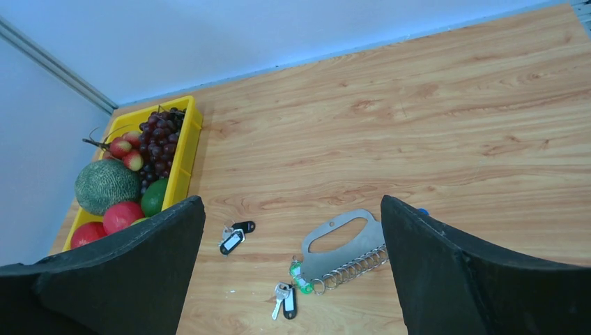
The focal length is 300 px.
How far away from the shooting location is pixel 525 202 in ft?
1.305

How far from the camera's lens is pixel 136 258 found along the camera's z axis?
0.086 m

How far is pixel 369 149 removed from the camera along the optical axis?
1.713 ft

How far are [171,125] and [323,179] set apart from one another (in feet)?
1.163

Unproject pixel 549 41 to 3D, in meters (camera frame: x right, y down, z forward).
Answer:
(0.431, -0.208, 0.496)

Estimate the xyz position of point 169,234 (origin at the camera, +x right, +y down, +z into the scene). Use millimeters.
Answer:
(-45, 25, 108)

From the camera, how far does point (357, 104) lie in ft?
1.899

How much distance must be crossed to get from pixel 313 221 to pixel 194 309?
0.248 m

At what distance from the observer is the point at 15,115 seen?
70.5 centimetres

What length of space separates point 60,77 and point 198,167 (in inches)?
20.09

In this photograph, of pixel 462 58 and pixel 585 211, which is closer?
pixel 585 211

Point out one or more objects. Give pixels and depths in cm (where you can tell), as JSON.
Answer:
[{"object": "blue tag", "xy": [423, 211]}, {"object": "green tag", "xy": [300, 278], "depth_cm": 45.3}, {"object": "black tag", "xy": [286, 300], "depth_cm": 44.5}]

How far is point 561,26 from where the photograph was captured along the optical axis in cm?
50.1

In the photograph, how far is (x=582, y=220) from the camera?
366mm

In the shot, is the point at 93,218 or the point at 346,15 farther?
the point at 93,218

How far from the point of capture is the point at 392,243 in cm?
12.8

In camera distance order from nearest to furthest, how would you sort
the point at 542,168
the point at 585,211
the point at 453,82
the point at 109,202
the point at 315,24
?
1. the point at 585,211
2. the point at 542,168
3. the point at 453,82
4. the point at 109,202
5. the point at 315,24

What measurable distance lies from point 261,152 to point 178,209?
491mm
